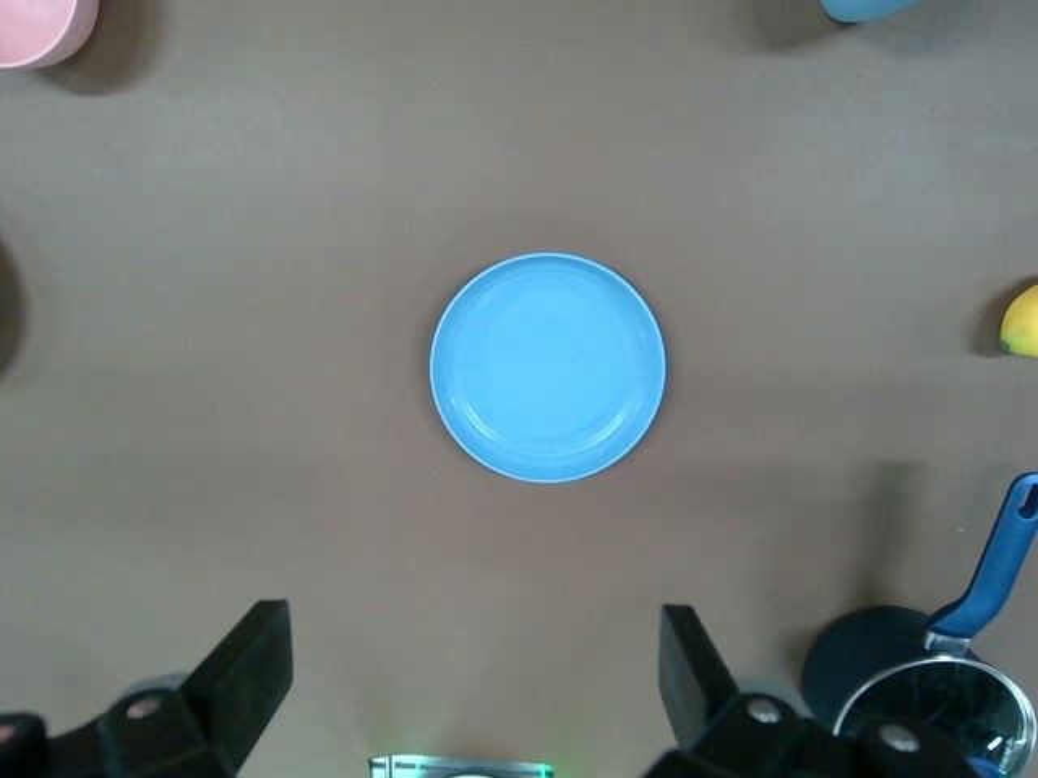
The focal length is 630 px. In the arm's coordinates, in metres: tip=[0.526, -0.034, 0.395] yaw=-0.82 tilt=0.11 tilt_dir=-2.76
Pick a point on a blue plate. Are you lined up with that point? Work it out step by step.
Blue plate: at (549, 367)
Where the gripper would land: (524, 361)
Error right in the image ≈ 0.021 m
Error up in the image ≈ -0.006 m
Image right, in the arm's axes = (cos(yaw), sin(yaw)) = (cos(-0.82), sin(-0.82)) = (0.682, -0.731)
Image up, in the arm's axes = (-sin(yaw), cos(yaw)) = (0.731, 0.682)
Move = error right × image right + error up × image up = 0.021 × (0.682, -0.731) + (-0.006) × (0.731, 0.682) = (0.010, -0.019) m
New position = tip + move = (0.526, -0.034) + (0.010, -0.019) = (0.536, -0.053) m
Length of the move = √(0.010² + (-0.019)²) = 0.021 m
Lined up (within 0.02 m)? 0.021 ≥ 0.02, so no
